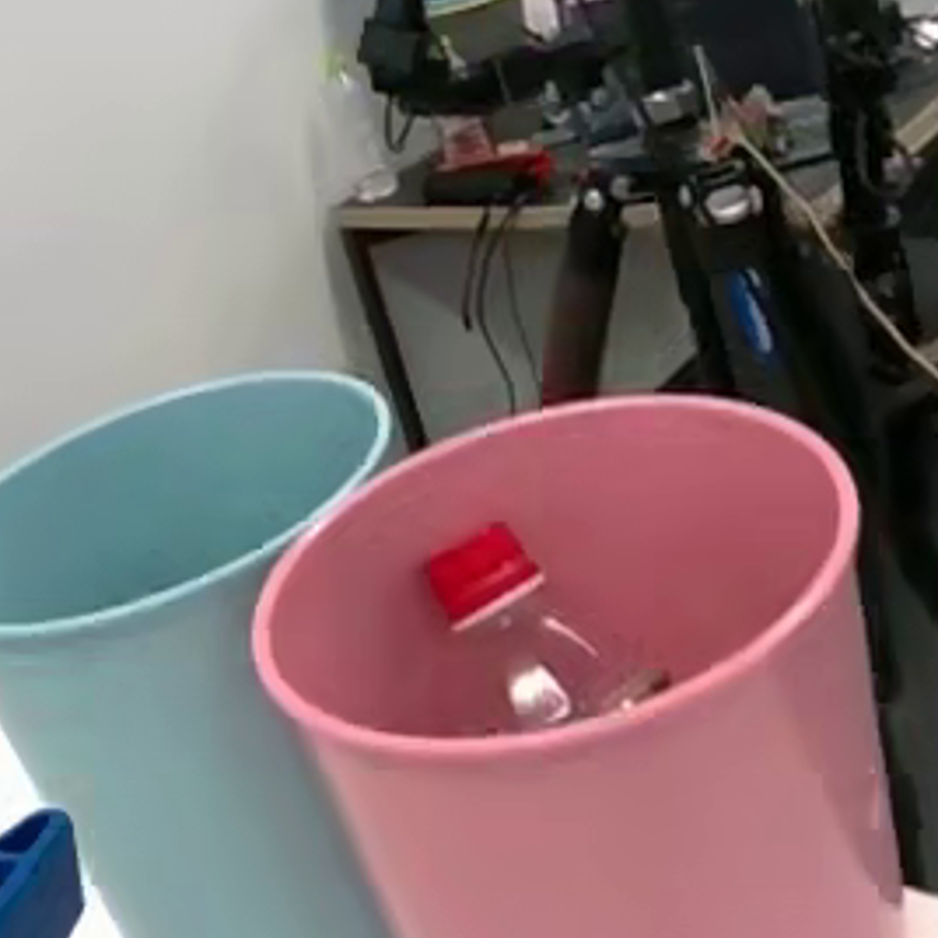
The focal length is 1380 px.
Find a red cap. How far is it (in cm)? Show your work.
Location: (491, 565)
Edges: (435, 595), (521, 549)
Apparent span = sqrt((521 - 435)**2 + (595 - 549)**2) = 98 px
Physical span ~ 3.0 cm
Distance = focal length * physical span / apparent span = 1380 * 3.0 / 98 = 42.2 cm
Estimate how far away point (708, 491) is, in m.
0.43
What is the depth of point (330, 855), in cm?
44.9
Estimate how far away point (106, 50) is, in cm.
168.9
